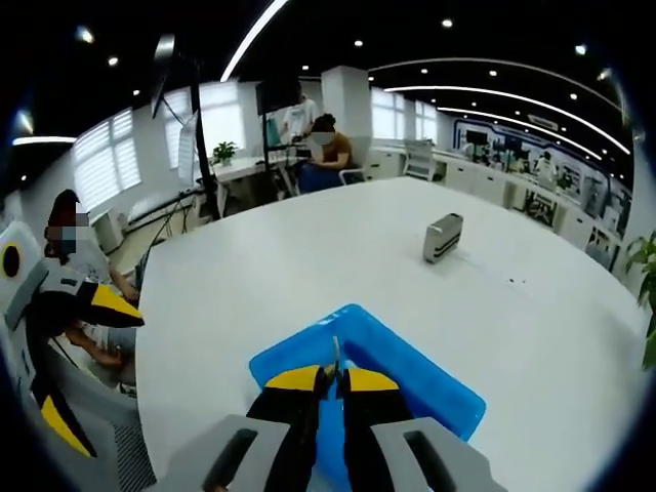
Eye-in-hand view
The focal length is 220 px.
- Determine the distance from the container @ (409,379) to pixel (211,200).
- ~852 millimetres.
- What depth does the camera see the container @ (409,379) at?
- ~172 millimetres.
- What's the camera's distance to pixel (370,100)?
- ~3215 millimetres.
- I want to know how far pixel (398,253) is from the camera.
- ~394 millimetres.
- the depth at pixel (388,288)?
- ~314 millimetres.
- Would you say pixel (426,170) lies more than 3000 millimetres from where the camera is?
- No.
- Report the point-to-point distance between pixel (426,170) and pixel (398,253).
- ~2555 millimetres.
